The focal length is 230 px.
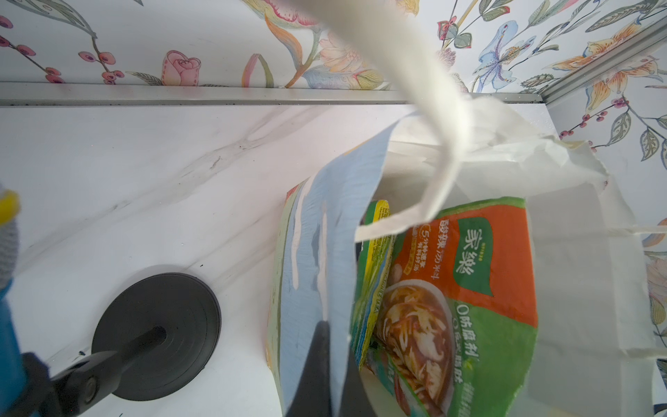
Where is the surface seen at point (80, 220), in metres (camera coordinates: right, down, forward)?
(-0.275, 0.018, 0.256)

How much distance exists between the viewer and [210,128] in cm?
32.7

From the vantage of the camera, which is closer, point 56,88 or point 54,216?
point 54,216

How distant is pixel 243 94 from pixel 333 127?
0.152m

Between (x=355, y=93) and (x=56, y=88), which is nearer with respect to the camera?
(x=56, y=88)

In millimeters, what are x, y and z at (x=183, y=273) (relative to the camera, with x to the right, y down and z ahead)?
(-168, 76, 269)

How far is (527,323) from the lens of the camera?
13.8cm

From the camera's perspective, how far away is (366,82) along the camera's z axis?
45.0 centimetres

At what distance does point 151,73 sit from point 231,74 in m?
0.103

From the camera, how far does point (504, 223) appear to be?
0.152m

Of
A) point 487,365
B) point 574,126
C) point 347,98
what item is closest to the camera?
point 487,365

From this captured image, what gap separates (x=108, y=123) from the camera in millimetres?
288

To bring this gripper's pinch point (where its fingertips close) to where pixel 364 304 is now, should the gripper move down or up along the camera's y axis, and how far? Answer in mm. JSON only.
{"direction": "down", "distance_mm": 25}

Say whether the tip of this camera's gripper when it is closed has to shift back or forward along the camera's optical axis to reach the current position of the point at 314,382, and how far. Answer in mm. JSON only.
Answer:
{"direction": "back", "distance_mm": 29}

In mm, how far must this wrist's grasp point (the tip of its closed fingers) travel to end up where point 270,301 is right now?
226

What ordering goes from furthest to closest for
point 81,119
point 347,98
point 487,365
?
point 347,98 → point 81,119 → point 487,365

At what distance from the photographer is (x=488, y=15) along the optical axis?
15.47 inches

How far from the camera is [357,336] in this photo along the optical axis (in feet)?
0.609

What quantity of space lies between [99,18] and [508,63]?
0.715 metres

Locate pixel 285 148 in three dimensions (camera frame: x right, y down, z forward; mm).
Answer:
(-68, -78, 357)

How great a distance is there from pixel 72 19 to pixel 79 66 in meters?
0.063

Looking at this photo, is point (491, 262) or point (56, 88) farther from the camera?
point (56, 88)

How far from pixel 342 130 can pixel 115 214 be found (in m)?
0.323

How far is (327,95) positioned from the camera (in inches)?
16.59

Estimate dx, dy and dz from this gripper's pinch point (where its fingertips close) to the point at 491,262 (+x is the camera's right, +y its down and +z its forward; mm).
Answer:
(108, -14, 61)

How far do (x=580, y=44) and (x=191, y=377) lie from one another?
0.913 meters

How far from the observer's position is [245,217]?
1.027 feet
